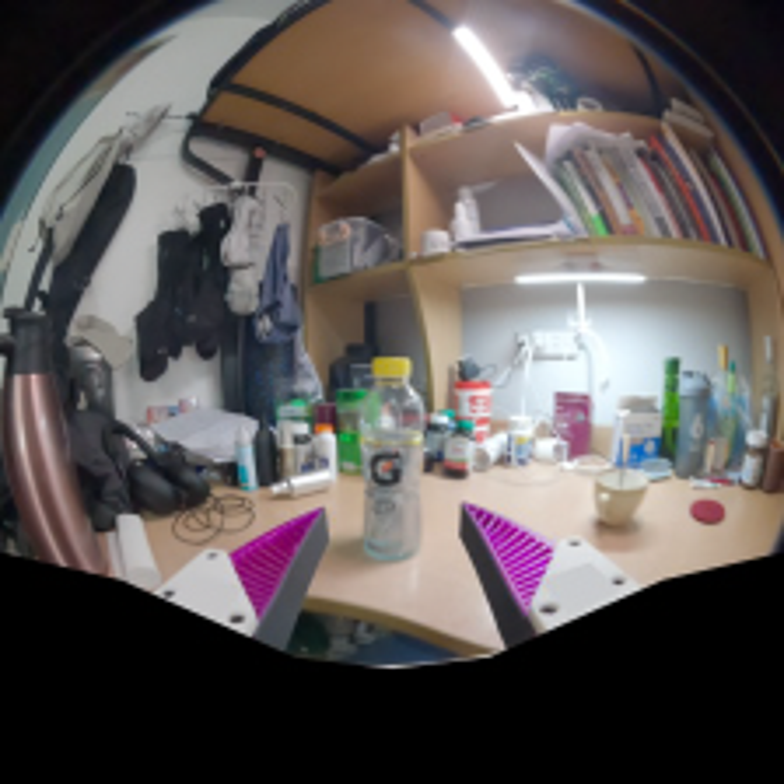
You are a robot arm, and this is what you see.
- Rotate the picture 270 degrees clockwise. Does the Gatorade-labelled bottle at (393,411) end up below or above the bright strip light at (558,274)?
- below
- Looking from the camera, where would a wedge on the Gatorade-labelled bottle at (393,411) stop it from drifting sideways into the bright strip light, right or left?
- right
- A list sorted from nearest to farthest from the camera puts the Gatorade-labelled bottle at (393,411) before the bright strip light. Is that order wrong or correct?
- correct
